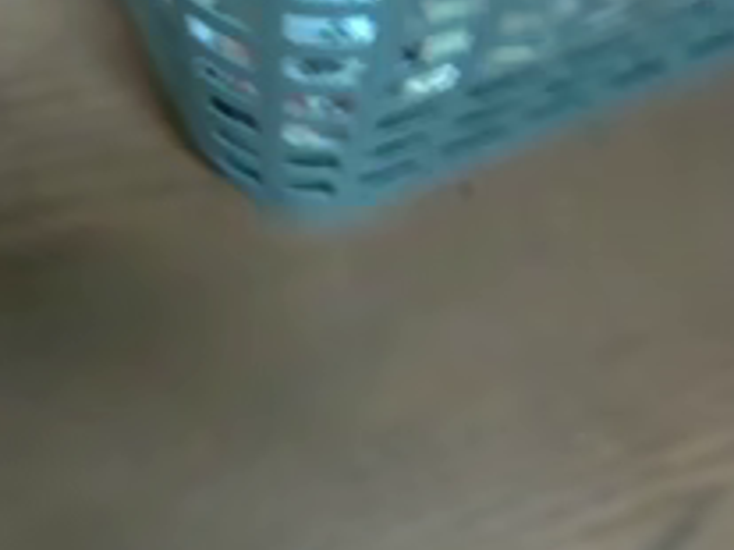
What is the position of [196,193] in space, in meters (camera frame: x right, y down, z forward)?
(-0.068, -0.033, 0.456)

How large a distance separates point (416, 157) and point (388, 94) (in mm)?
82

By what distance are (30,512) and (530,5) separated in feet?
0.787

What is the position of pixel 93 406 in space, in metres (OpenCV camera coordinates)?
(-0.099, 0.047, 0.419)

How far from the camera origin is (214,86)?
348 millimetres

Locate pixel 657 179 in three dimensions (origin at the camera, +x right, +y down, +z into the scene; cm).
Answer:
(12.0, -4.0, 48.1)

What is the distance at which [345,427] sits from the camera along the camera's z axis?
426 mm

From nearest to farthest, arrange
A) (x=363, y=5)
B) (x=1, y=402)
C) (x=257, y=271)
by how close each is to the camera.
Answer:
1. (x=363, y=5)
2. (x=1, y=402)
3. (x=257, y=271)

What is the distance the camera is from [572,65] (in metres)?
0.399

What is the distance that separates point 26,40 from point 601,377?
0.271 m

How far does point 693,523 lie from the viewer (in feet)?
1.398

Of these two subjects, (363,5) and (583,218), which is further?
(583,218)

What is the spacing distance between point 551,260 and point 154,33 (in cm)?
17.8

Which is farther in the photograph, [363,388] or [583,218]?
[583,218]

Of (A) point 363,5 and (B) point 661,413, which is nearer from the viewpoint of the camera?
(A) point 363,5

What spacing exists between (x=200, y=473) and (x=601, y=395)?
15.1 cm

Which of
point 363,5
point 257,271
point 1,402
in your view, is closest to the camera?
point 363,5

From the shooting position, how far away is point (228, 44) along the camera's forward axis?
0.316m

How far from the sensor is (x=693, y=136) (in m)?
0.492

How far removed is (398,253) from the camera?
455 millimetres

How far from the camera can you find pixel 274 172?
393 mm

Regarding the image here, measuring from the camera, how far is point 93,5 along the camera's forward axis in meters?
0.485

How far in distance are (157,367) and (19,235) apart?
76 mm
